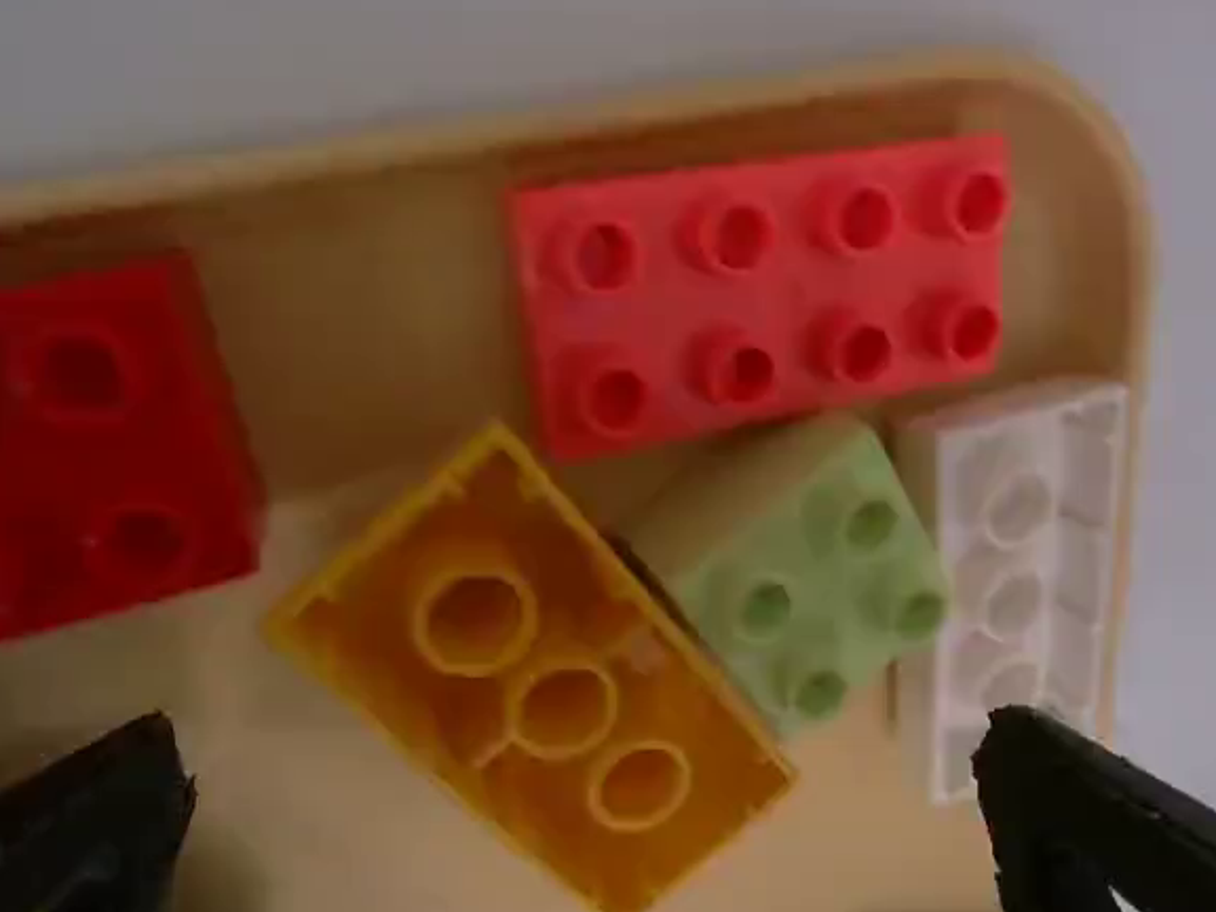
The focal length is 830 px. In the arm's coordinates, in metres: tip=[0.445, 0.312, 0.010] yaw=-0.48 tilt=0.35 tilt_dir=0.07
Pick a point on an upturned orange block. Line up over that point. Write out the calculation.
Upturned orange block: at (545, 672)
Going straight down, the gripper lands at: (580, 746)
Error right in the picture ≈ -0.004 m
Error up in the picture ≈ 0.009 m
Picture right, in the arm's axes = (cos(yaw), sin(yaw)) = (cos(-0.48), sin(-0.48)) = (0.887, -0.462)
Picture up, in the arm's axes = (-sin(yaw), cos(yaw)) = (0.462, 0.887)
Move = error right * picture right + error up * picture up = -0.004 * (0.887, -0.462) + 0.009 * (0.462, 0.887) = (0.001, 0.010) m
New position = tip + move = (0.445, 0.312) + (0.001, 0.010) = (0.446, 0.322) m
Length of the move = sqrt(0.001^2 + 0.010^2) = 0.010 m
Lined up to begin with (within 0.02 m)? 0.010 < 0.02, so yes
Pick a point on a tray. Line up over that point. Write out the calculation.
Tray: at (376, 260)
Going straight down, the gripper lands at: (580, 746)
Error right in the picture ≈ -0.018 m
Error up in the picture ≈ 0.055 m
Picture right, in the arm's axes = (cos(yaw), sin(yaw)) = (cos(-0.48), sin(-0.48)) = (0.887, -0.462)
Picture up, in the arm's axes = (-sin(yaw), cos(yaw)) = (0.462, 0.887)
Move = error right * picture right + error up * picture up = -0.018 * (0.887, -0.462) + 0.055 * (0.462, 0.887) = (0.009, 0.057) m
New position = tip + move = (0.445, 0.312) + (0.009, 0.057) = (0.454, 0.369) m
Length of the move = sqrt(0.009^2 + 0.057^2) = 0.058 m
Lined up to begin with (within 0.02 m)? 0.058 >= 0.02, so no
